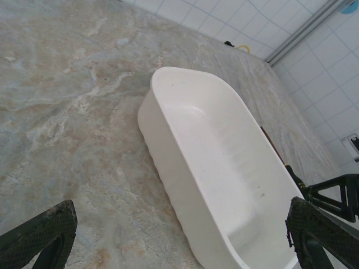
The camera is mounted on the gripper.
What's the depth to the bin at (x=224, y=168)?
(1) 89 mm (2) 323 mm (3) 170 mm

2

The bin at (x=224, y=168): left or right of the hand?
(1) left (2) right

2

